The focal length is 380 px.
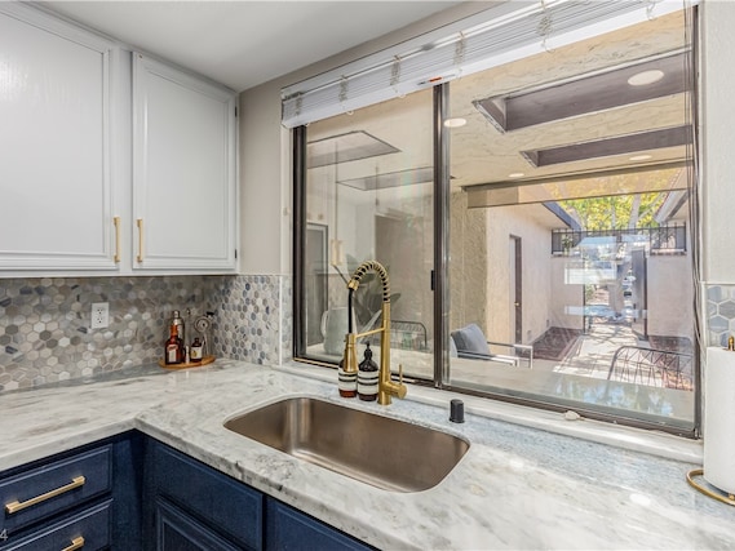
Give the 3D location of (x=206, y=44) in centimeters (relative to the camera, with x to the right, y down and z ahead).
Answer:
(-67, -95, 152)

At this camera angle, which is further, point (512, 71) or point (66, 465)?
point (512, 71)

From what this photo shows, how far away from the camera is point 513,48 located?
121cm

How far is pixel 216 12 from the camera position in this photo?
1325 mm

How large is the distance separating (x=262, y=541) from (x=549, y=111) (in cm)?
160

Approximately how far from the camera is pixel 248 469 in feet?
3.03

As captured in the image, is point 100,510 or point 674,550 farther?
point 100,510

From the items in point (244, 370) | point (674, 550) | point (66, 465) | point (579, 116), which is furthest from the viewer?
point (244, 370)

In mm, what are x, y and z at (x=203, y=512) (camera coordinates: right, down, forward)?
(-464, 670, 1043)

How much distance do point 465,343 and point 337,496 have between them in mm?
879

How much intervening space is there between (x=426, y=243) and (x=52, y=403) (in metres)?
1.51

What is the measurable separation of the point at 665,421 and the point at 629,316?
309 millimetres

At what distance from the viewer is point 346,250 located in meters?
1.80

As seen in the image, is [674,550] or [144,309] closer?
[674,550]

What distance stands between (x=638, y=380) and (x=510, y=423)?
1.36 feet

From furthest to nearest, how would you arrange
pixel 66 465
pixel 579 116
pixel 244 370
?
pixel 244 370
pixel 579 116
pixel 66 465

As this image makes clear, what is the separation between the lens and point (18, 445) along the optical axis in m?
0.98

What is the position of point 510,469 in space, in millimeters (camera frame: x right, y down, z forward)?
(351, 479, 954)

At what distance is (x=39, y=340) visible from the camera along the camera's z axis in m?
1.49

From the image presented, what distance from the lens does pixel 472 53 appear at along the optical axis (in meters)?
1.28

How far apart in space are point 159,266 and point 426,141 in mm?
1233

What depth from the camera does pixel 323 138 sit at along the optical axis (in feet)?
6.03

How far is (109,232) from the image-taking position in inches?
55.9
